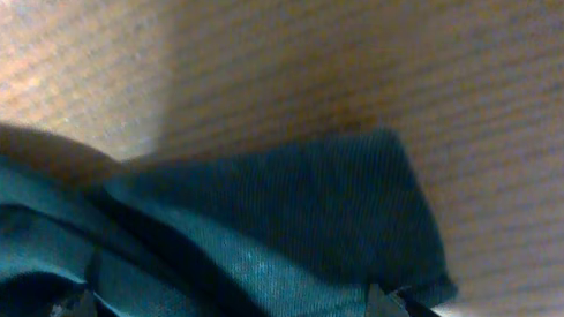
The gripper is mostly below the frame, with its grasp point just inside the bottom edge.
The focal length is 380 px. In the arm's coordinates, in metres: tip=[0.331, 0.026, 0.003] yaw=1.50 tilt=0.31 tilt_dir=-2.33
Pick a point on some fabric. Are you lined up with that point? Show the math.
Fabric: at (227, 251)
Spot straight below the gripper: (237, 290)
Offset right in the image ~ -0.003 m
Offset up in the image ~ 0.011 m
Image right, in the arm's axes = (cos(yaw), sin(yaw)) = (cos(1.50), sin(1.50)) = (0.071, 0.997)
Image up, in the arm's axes = (-sin(yaw), cos(yaw)) = (-0.997, 0.071)
Move = offset right * image right + offset up * image up = -0.003 * (0.071, 0.997) + 0.011 * (-0.997, 0.071) = (-0.011, -0.002) m
Target = tip + move = (0.331, 0.026) + (-0.011, -0.002) = (0.320, 0.024) m
Distance to move = sqrt((-0.011)**2 + (-0.002)**2) = 0.011 m
Lined up (within 0.02 m)? 0.011 < 0.02, so yes
